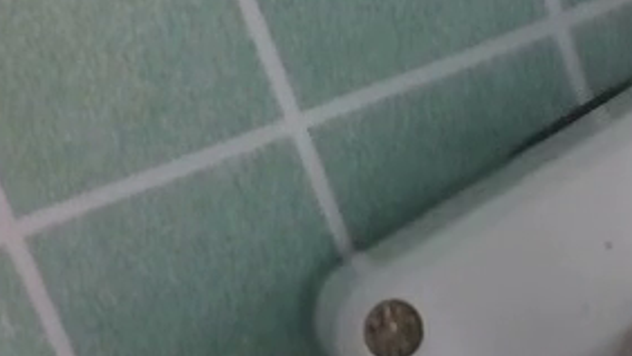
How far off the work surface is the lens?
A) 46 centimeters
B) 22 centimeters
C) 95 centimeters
B
